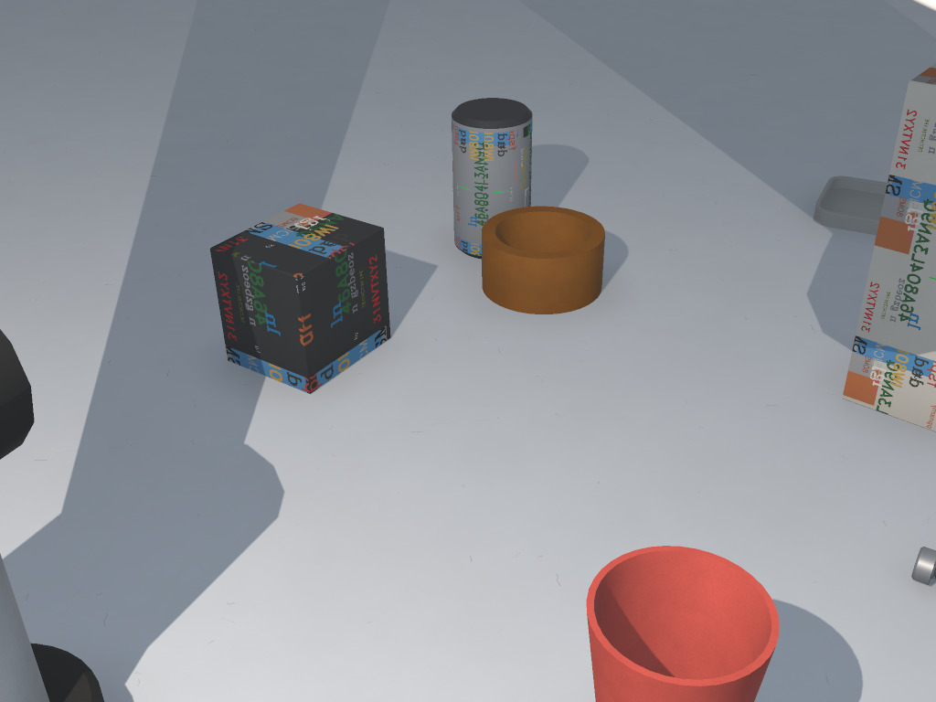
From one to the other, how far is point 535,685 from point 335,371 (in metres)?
0.301

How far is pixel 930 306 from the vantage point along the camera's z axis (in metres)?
0.633

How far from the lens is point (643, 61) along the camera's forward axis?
137.6 centimetres

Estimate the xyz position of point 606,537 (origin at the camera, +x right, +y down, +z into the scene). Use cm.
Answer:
(7.8, 10.5, 58.7)

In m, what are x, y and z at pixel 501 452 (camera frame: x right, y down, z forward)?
(0.021, 0.064, 0.655)

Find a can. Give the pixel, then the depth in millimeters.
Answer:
[488,164], 837 millimeters

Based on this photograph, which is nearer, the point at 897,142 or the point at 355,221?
the point at 897,142

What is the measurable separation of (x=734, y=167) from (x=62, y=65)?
90.8 centimetres

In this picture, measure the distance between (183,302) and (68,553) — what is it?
291mm

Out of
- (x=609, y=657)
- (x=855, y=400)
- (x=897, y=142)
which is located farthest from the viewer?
(x=855, y=400)

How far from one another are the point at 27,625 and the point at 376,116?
2.608ft

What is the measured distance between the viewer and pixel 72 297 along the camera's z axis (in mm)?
839

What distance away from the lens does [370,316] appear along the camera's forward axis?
74.6 centimetres

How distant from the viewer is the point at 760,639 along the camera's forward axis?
1.358ft

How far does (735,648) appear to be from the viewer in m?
0.437

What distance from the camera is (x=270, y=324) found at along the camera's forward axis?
70.4 cm

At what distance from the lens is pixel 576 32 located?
150.6 centimetres
